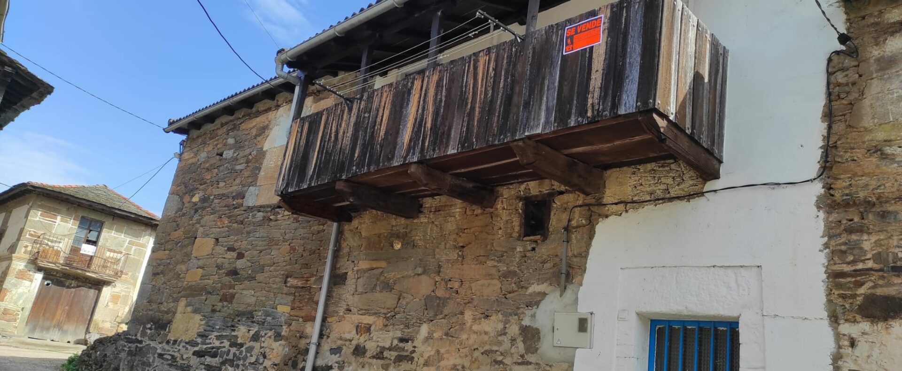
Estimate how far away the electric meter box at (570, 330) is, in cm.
446.9
